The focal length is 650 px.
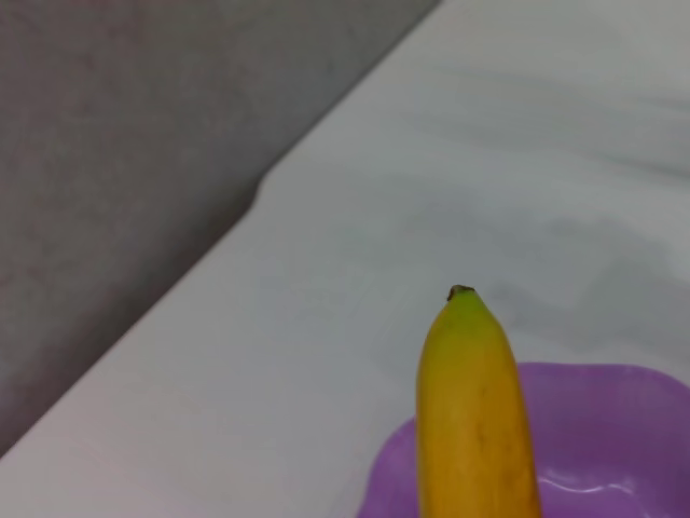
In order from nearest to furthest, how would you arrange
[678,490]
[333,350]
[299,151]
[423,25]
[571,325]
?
1. [678,490]
2. [571,325]
3. [333,350]
4. [299,151]
5. [423,25]

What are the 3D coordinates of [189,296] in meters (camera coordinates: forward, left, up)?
(0.587, 0.133, -0.031)

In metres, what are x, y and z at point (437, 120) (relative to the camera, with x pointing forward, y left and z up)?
(0.629, -0.095, 0.135)

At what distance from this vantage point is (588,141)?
0.537m

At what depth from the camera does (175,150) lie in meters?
0.574

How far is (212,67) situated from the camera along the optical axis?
1.872 ft

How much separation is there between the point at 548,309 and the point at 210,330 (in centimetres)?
27.0

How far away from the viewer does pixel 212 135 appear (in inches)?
23.41

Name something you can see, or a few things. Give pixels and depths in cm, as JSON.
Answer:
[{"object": "plate", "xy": [604, 433], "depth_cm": 36.4}]

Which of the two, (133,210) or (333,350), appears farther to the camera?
(133,210)

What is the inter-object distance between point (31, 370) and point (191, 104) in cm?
26.2

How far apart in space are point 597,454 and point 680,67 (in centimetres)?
36.2

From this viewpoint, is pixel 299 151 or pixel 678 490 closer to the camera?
pixel 678 490

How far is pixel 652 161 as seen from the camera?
500mm

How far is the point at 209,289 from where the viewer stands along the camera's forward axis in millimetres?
584

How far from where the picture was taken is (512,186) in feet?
1.754

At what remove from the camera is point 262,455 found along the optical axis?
451mm

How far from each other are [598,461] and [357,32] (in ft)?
1.548
